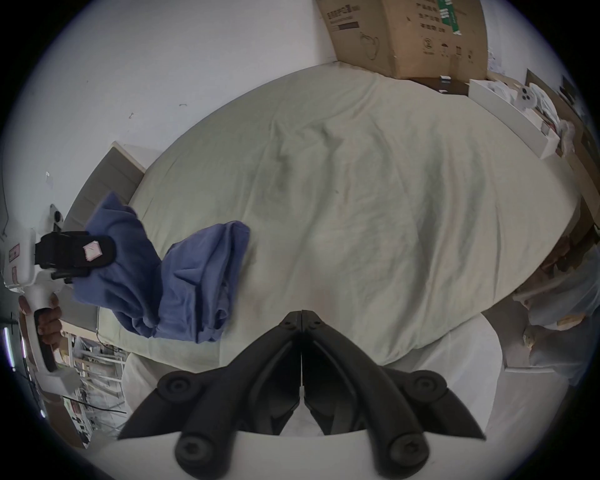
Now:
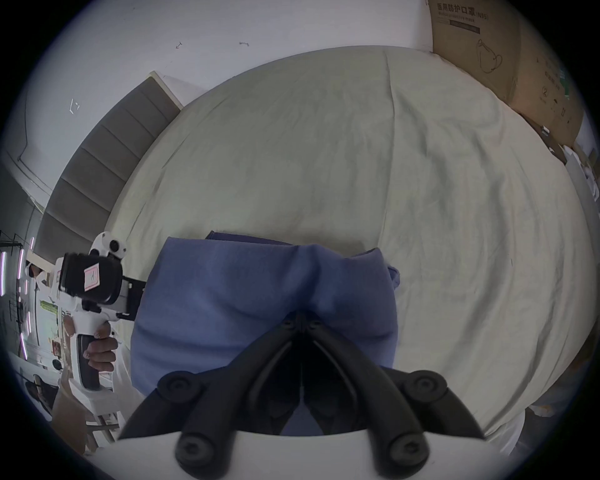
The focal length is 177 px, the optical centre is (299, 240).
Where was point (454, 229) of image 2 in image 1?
[288, 193]
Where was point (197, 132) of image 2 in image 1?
[161, 190]
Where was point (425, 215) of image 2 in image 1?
[270, 194]
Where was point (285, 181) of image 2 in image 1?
[207, 206]
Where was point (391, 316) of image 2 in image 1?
[245, 246]
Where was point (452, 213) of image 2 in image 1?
[288, 185]
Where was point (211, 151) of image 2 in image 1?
[171, 201]
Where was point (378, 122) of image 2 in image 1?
[256, 152]
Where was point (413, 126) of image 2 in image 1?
[277, 144]
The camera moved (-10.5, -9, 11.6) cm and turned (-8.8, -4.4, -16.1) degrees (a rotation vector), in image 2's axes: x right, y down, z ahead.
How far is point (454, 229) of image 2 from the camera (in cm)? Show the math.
Same point in image 1: (288, 193)
Lens distortion: too large to triangulate
Depth by eye ≈ 11.2 cm
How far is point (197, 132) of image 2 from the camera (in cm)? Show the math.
Same point in image 1: (161, 190)
Lens distortion: too large to triangulate
Depth by eye ≈ 35.2 cm
